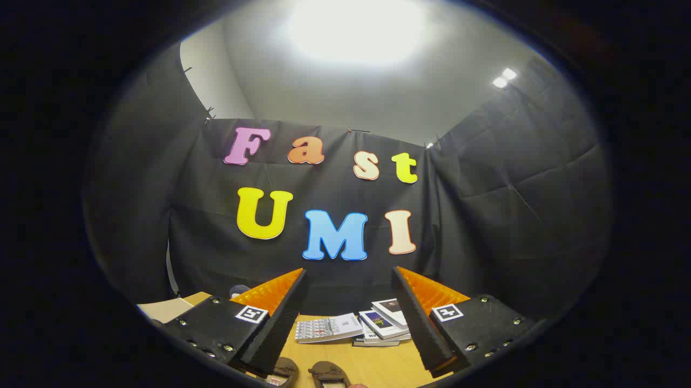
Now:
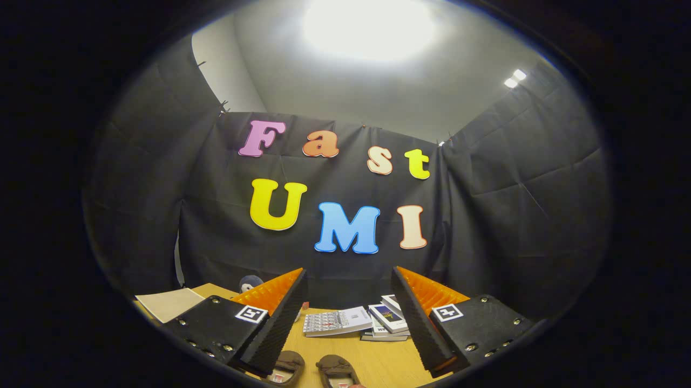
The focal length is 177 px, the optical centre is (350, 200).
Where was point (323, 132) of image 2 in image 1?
[308, 138]
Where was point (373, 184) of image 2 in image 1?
[360, 189]
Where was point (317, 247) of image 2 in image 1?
[305, 255]
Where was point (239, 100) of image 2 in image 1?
[227, 106]
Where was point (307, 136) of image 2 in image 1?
[292, 142]
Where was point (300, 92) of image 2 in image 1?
[288, 97]
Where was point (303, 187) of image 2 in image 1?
[289, 195]
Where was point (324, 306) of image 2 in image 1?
[315, 314]
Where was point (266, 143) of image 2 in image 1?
[251, 151]
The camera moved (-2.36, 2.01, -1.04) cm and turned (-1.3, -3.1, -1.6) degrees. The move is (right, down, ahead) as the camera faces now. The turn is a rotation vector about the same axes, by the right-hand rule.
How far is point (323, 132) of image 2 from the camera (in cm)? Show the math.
Same point in image 1: (308, 138)
Lens distortion: too large to triangulate
Depth by eye ≈ 112.9 cm
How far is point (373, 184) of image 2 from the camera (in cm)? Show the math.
Same point in image 1: (360, 189)
Lens distortion: small
Without the rotation = (360, 189) rotated by (1.3, 3.1, 1.6) degrees = (370, 185)
Parallax in x = 370 − 373 = -3 px, too small to triangulate
Depth by eye ≈ 108.0 cm
